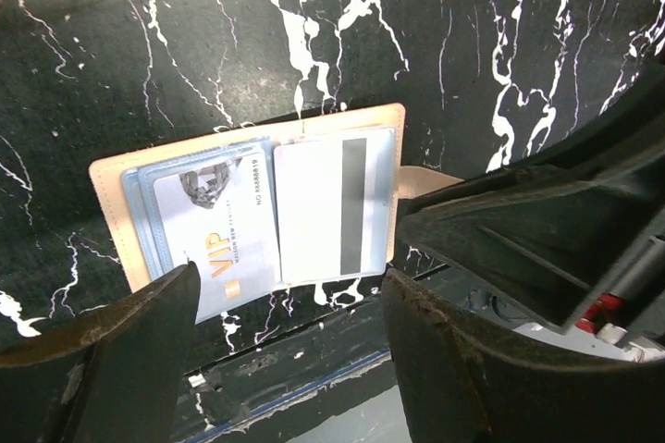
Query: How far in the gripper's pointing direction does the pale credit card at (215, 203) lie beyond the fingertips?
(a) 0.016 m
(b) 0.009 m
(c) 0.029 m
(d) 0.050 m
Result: d
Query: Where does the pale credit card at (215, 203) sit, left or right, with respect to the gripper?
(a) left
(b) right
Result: a
